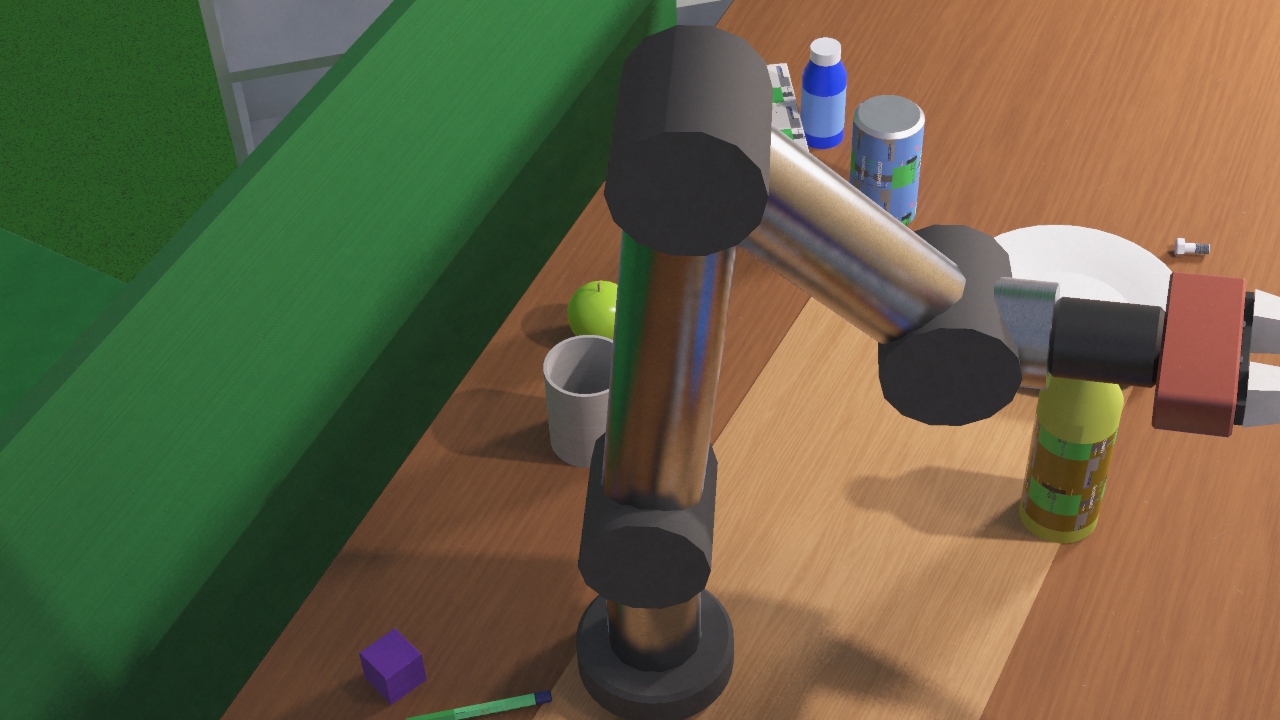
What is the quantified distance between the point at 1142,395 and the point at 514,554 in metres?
0.571

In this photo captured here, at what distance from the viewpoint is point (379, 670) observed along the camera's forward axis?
1.405 metres

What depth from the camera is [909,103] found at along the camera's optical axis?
1.736 m

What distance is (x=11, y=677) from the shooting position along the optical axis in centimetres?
147.0

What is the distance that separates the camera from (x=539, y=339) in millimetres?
1703

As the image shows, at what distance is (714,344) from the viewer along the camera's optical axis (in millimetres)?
1164

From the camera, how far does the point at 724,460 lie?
158.8 centimetres

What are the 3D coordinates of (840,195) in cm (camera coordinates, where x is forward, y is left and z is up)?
(111.5, -12.1, 9.9)

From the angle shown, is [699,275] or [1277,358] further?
[1277,358]

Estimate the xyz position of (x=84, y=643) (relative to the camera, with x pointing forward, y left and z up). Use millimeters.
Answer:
(1553, 467, -238)

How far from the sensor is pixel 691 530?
1.263 metres

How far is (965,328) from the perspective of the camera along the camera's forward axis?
3.848 feet

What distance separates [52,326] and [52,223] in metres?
0.917

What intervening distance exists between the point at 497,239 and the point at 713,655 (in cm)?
82.8

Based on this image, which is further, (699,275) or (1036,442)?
(1036,442)

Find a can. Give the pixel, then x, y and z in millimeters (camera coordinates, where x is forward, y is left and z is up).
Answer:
(888, 153), at (1717, -231, 192)

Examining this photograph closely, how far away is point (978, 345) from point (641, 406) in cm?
21.9

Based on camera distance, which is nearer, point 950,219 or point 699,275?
point 699,275
